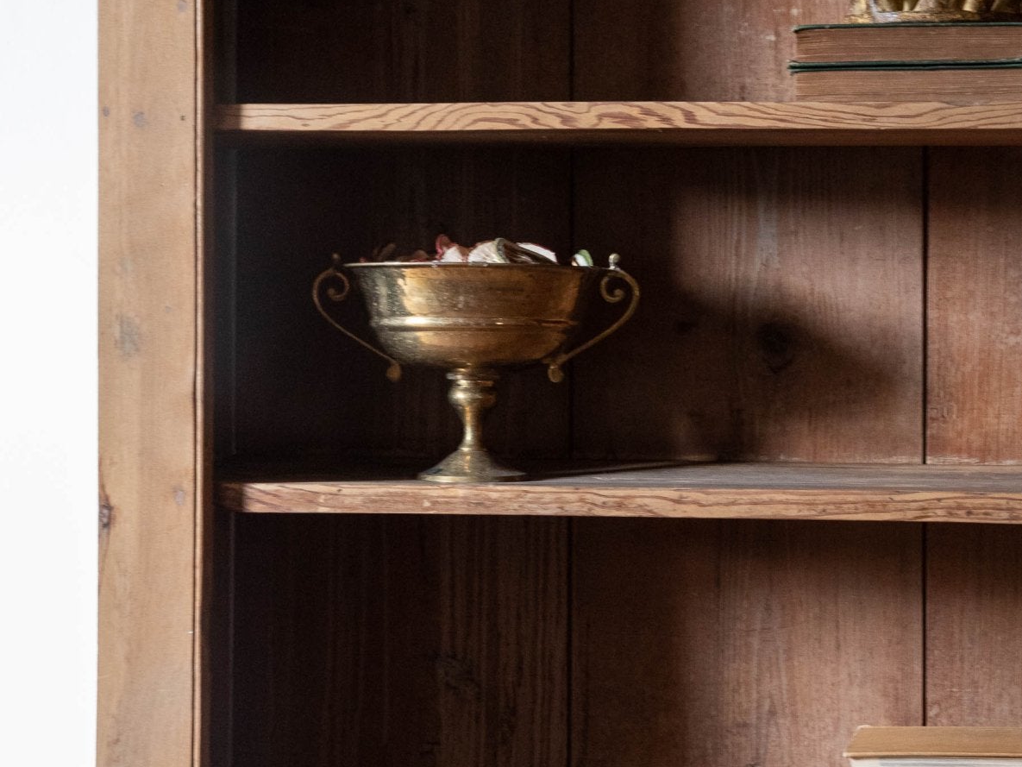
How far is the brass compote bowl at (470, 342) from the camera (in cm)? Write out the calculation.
Opposite edges: (311, 295), (640, 295)
Actual size ≈ 30.4 cm
Apparent size = 640 − 311 = 329 px
Focal length ≈ 1720 px
Distance = focal length × actual size ÷ apparent size = 1720 × 30.4 ÷ 329 = 158.9 cm
